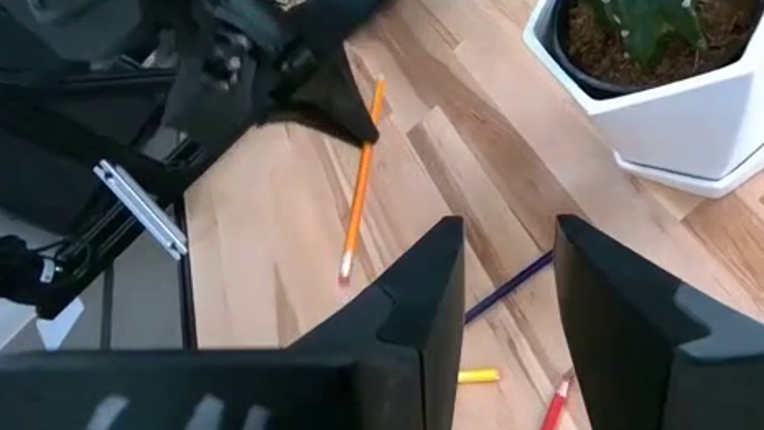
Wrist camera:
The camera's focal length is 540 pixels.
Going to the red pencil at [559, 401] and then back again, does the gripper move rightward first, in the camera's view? Yes
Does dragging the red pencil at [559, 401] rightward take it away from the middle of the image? Yes
